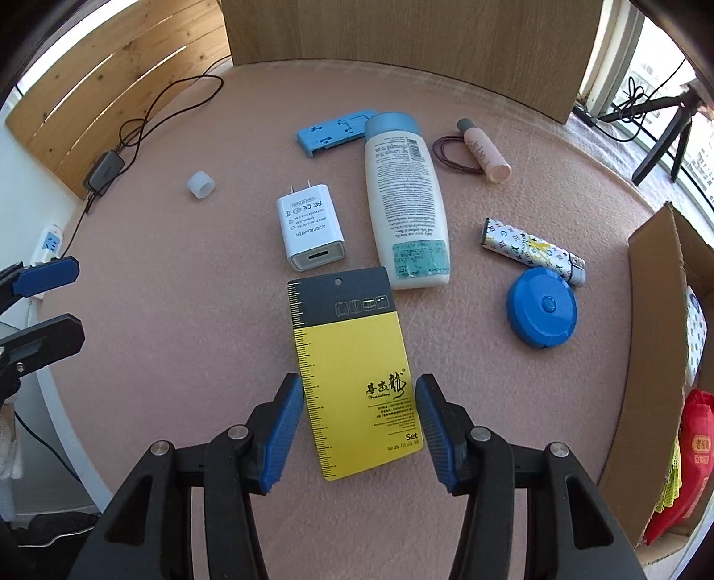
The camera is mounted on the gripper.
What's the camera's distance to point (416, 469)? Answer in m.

That's 0.147 m.

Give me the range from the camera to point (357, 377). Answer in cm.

Close to 12.0 cm.

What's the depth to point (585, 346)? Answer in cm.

I'd say 15.4 cm.

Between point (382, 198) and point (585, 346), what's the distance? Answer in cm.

My estimate is 18.8 cm.

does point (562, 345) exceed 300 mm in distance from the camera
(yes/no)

No.

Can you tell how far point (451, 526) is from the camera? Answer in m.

The depth is 0.131 m.

